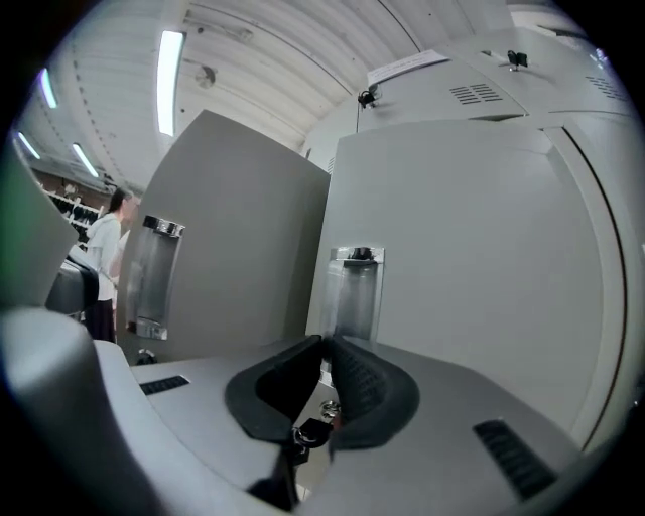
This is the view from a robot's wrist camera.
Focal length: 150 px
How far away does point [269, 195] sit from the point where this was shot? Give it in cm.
The camera is 17.1 centimetres from point [269, 195].
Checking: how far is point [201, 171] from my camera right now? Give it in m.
Roughly 0.121 metres.
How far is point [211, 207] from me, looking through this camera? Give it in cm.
The camera is 13.0 centimetres from point [211, 207].
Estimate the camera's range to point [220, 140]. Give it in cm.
Around 13.1 centimetres.
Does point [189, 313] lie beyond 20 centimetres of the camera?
No.
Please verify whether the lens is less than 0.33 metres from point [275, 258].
Yes.
